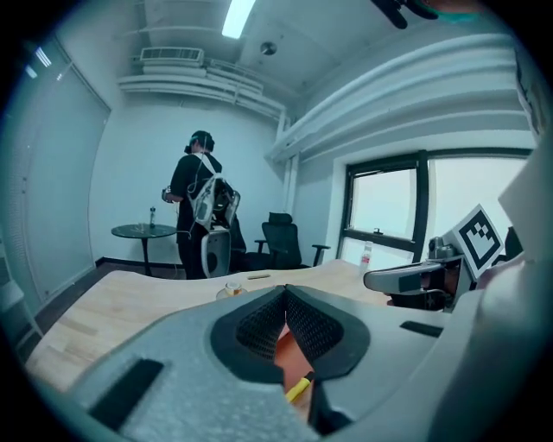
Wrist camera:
How far off is the surface at column 301, row 166 from whoever took this picture (metres)? Leave out the unit. 2.03
depth from camera for the surface at column 280, row 184
Measure in metres. Leave out the unit. 2.32
Estimate, in the real 3D scene, the distance from the surface at column 301, row 166 to the surface at column 363, row 173. Measure in metres. Leave out the unit. 0.99
